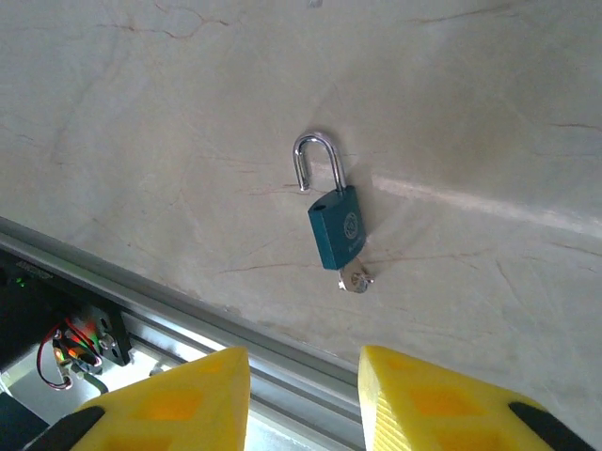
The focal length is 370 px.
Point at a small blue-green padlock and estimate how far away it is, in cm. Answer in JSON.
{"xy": [335, 215], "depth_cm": 13.4}
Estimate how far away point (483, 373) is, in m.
0.157
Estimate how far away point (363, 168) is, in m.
0.140
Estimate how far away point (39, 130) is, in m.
0.230
